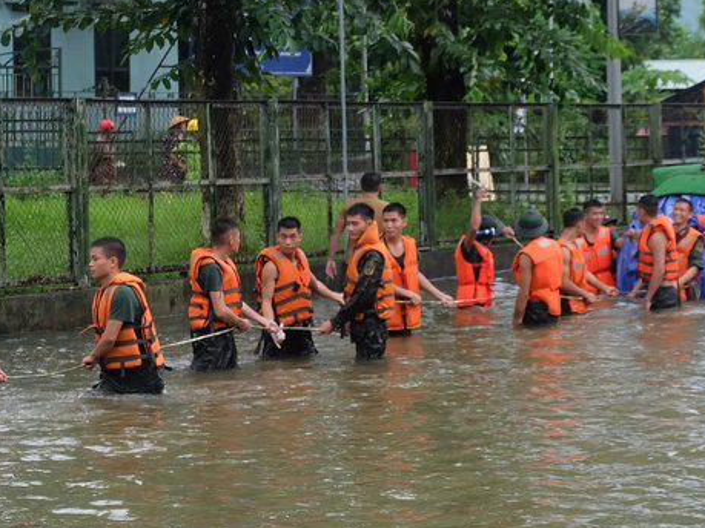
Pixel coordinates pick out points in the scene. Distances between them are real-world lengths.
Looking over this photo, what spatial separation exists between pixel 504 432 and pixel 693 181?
11.4 metres

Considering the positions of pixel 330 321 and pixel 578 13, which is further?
pixel 578 13

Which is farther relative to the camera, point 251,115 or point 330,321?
point 251,115

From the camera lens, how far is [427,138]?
24027 mm

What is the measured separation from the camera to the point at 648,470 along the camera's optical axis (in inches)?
386

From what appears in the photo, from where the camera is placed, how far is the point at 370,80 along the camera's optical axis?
30328 mm

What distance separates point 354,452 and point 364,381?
3.32 meters

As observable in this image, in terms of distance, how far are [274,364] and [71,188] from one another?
164 inches

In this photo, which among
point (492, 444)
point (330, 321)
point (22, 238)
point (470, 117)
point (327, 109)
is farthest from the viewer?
point (470, 117)

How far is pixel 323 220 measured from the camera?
22.2 metres

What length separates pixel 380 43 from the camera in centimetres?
2520

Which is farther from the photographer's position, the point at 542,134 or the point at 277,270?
the point at 542,134

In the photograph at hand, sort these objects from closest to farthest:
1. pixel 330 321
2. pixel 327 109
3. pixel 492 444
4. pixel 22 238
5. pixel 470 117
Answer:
1. pixel 492 444
2. pixel 330 321
3. pixel 22 238
4. pixel 327 109
5. pixel 470 117

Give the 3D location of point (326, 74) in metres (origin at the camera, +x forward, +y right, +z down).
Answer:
(31.37, -0.47, -3.45)

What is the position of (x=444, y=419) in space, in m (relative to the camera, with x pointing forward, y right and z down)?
(11.86, 0.63, 1.07)

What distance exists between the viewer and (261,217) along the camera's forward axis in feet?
70.7

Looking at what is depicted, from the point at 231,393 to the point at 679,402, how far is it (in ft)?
11.2

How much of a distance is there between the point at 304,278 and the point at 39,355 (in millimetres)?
2592

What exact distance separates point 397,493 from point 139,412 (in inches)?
137

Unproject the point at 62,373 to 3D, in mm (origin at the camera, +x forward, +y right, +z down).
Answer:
(14337, -2402, 908)

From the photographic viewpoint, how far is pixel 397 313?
55.1ft

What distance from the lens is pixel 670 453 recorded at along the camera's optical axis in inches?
406

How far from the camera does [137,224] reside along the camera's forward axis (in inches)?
778
